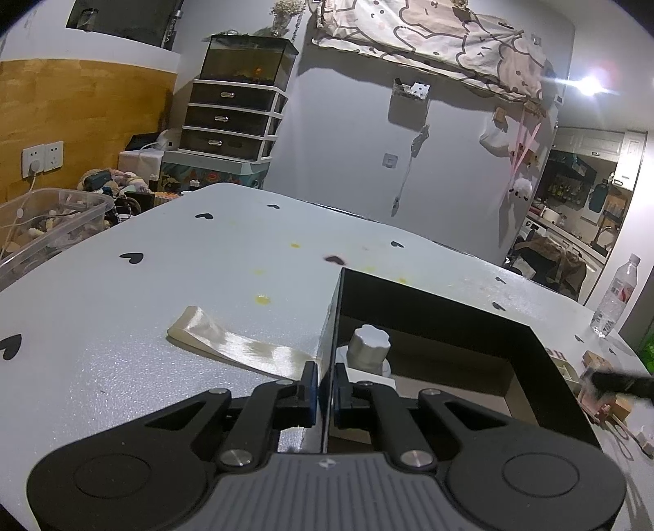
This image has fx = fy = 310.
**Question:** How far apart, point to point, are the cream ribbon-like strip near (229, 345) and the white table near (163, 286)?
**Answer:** 10.6 centimeters

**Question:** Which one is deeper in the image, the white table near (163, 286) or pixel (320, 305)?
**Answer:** Pixel (320, 305)

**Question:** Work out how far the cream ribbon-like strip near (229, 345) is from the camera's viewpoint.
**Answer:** 22.7 centimeters

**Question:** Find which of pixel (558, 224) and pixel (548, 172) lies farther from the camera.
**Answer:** Pixel (548, 172)

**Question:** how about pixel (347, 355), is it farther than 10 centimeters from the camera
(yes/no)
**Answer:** Yes

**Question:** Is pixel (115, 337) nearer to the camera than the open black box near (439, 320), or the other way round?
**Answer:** Pixel (115, 337)

